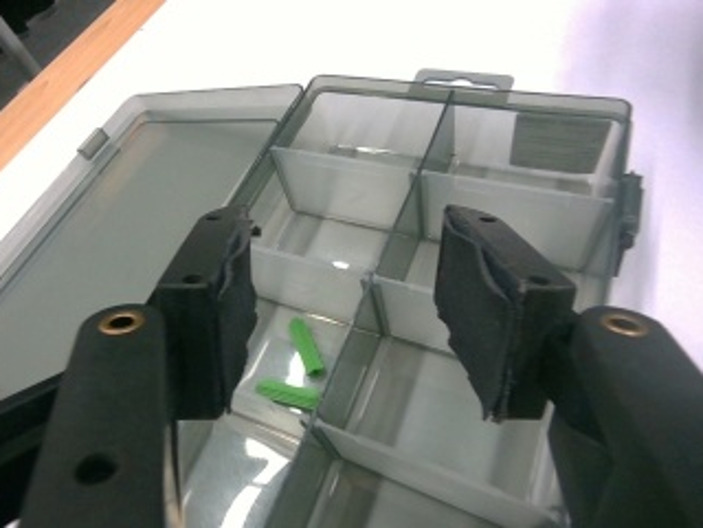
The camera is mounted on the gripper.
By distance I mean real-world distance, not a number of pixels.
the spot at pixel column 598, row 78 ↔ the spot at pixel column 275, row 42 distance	198 mm
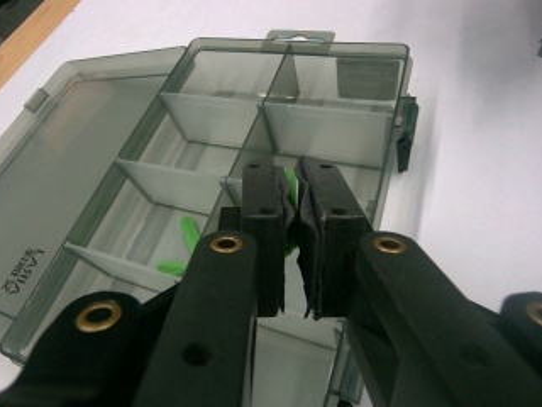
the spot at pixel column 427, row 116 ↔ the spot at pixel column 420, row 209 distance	63 mm
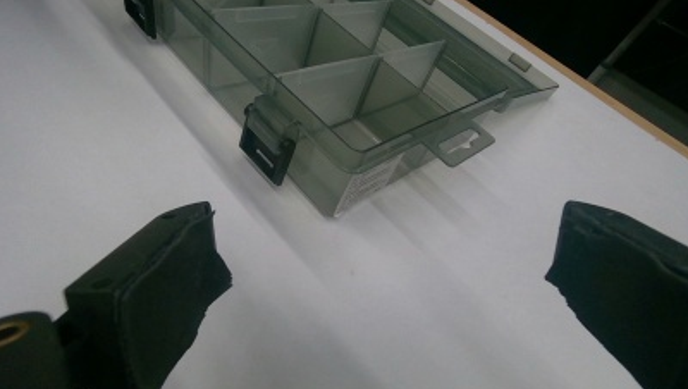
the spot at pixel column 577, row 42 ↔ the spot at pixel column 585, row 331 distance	1637 mm
